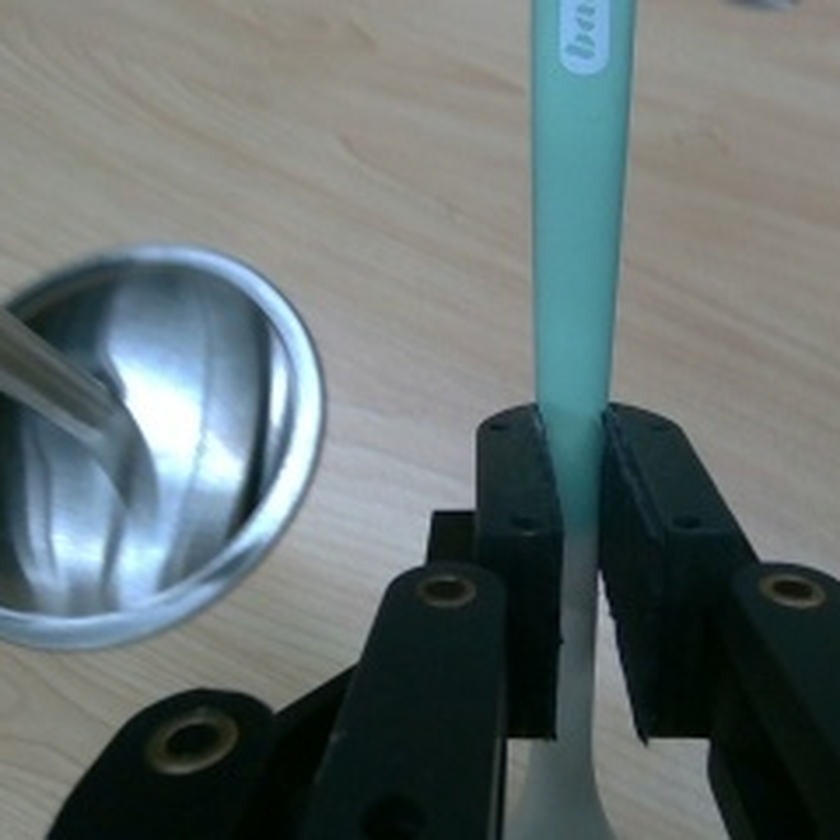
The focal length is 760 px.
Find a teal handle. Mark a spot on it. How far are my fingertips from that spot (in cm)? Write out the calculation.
Where the fingertips would meet: pixel (566, 463), depth ≈ 11.2 cm
Teal handle: pixel (586, 253), depth ≈ 9.0 cm
Forward = object depth − fingertip depth = 9.0 − 11.2 = -2.2 cm
Right of the fingertips ≈ 0.1 cm
Down from the fingertips ≈ -2.6 cm
Distance = √(forward² + right² + down²) = √((-2.2)² + 0.1² + (-2.6)²) = 3.4 cm
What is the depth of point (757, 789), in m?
0.067
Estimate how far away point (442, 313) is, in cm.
27.2
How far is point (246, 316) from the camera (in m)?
0.274
